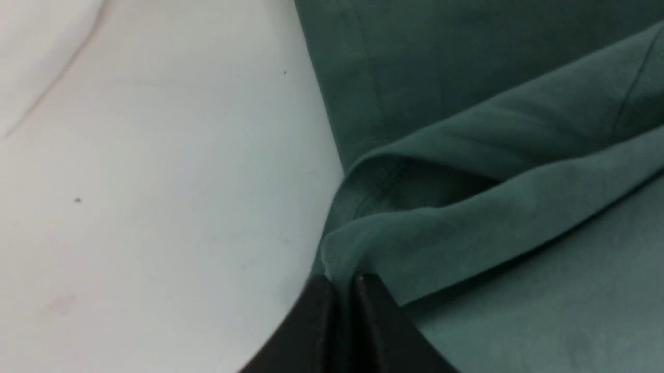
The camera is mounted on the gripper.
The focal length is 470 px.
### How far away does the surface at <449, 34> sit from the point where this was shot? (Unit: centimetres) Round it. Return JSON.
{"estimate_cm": 17}

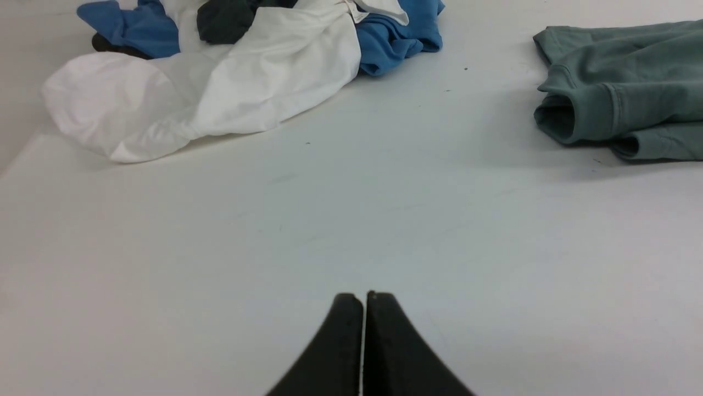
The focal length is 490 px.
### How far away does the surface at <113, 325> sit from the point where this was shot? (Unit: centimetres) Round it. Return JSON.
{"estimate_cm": 28}

